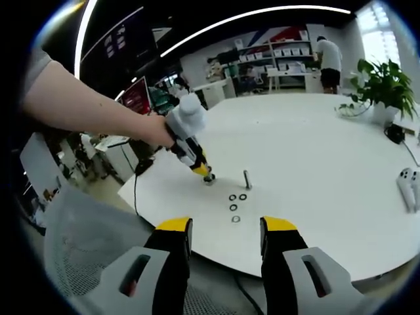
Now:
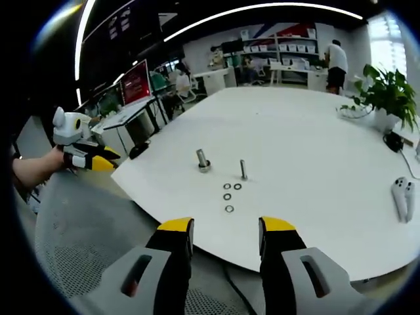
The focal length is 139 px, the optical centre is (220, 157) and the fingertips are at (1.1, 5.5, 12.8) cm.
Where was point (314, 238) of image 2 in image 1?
[320, 241]
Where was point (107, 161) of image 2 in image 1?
[114, 179]
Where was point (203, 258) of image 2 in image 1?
[214, 269]
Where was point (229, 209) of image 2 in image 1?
[235, 219]
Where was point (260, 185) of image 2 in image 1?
[265, 193]
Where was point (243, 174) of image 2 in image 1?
[247, 184]
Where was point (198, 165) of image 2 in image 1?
[203, 179]
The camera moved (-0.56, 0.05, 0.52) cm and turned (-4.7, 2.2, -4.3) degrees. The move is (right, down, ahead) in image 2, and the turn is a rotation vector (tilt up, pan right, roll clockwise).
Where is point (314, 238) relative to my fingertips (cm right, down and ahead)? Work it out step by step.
Match in image 1: (320, 241)
Lens distortion: too large to triangulate
Depth by eye ≈ 18.3 cm
Right of the camera ≈ 17.4 cm
Down from the camera ≈ 15.1 cm
From the fingertips = (right, down, depth) - fingertips = (17.4, 15.1, 18.3) - (1.1, 5.5, 12.8) = (16.3, 9.6, 5.5) cm
Would closing now pinch that exact spot? no
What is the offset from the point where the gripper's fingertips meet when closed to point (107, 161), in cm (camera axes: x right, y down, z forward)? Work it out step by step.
Match in image 1: (114, 179)
Lens distortion: too large to triangulate
Depth by eye ≈ 20.6 cm
Right of the camera ≈ -22.1 cm
Down from the camera ≈ 0.8 cm
From the fingertips = (right, down, depth) - fingertips = (-22.1, 0.8, 20.6) - (1.1, 5.5, 12.8) = (-23.2, -4.7, 7.8) cm
Would closing now pinch that exact spot? no
